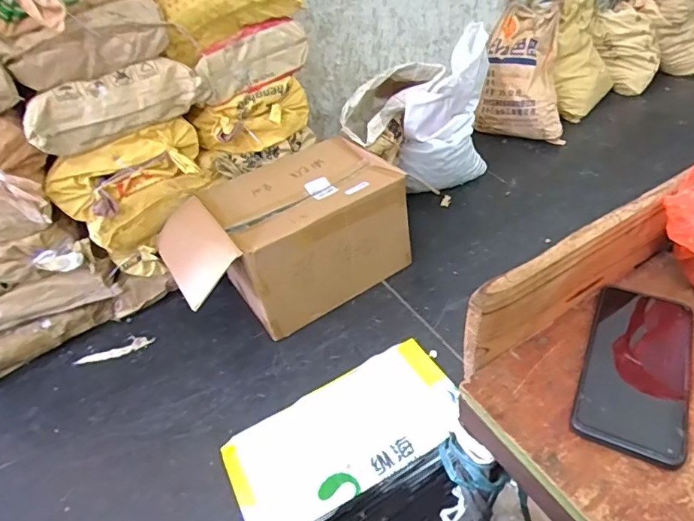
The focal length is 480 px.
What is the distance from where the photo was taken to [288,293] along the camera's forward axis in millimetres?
1442

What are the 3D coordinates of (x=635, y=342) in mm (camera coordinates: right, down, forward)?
(301, 86, 486)

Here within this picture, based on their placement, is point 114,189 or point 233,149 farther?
point 233,149

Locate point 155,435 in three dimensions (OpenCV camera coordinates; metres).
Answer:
(-0.524, 0.481, 1.383)

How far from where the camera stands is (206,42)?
1.351 m

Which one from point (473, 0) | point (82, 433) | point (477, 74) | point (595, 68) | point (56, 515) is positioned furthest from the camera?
point (595, 68)

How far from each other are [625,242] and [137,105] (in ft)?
4.255

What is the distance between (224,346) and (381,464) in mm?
692

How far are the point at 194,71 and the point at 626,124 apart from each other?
1.937m

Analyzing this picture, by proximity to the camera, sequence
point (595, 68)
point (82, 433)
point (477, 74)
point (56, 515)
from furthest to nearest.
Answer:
point (595, 68)
point (477, 74)
point (82, 433)
point (56, 515)

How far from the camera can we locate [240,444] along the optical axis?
1306mm

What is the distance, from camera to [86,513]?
1277mm

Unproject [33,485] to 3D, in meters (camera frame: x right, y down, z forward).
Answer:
(-0.864, 0.622, 1.415)

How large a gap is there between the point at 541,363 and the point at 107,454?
1.345 meters

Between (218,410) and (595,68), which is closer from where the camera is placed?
(218,410)

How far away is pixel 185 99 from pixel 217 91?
11.0cm

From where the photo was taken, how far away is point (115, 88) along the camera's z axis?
4.195 ft

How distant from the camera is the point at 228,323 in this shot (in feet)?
5.429

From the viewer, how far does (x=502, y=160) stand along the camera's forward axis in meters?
2.180

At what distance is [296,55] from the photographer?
153.5 centimetres

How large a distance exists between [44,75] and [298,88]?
0.718 metres

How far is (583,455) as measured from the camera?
1.129 feet

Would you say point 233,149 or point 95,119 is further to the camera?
point 233,149
